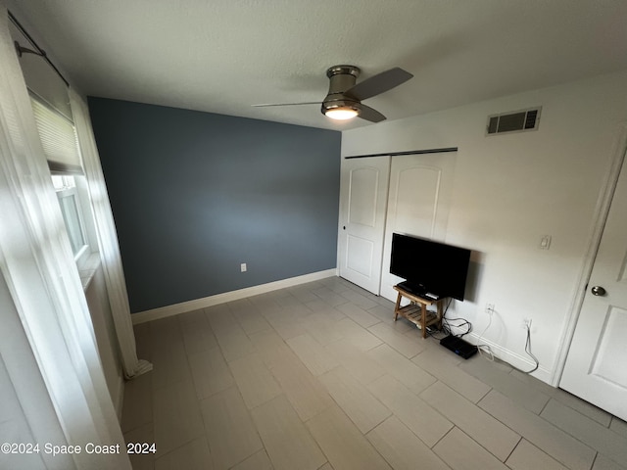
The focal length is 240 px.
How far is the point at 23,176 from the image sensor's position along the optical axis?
78 cm

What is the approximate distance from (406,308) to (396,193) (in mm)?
1449

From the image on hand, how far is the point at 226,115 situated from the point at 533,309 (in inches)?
145

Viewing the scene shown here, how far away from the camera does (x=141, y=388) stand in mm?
1935

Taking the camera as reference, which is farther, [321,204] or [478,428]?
[321,204]

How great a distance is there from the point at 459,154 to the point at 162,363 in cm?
347

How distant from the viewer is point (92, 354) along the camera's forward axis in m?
1.10

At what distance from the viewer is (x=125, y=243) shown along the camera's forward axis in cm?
261

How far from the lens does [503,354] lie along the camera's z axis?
89.9 inches

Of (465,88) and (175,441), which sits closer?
(175,441)

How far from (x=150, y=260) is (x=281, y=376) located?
6.42ft

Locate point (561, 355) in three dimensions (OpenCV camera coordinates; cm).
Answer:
(200, 97, 194)

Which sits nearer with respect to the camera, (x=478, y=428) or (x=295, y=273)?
(x=478, y=428)

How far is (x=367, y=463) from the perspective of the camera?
1.44 m

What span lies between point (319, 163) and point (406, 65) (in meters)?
2.22

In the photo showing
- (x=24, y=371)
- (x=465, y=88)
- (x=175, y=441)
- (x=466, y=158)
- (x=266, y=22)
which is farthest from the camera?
(x=466, y=158)

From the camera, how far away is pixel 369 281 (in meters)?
3.64

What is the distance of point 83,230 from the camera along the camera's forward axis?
6.47 ft

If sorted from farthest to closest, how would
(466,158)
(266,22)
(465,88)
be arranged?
(466,158) > (465,88) > (266,22)

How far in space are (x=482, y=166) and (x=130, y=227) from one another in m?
3.62

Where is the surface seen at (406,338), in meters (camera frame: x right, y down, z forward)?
(1.00, 1.11, 2.59)

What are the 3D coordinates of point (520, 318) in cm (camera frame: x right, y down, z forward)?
(185, 75, 215)

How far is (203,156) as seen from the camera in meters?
2.82
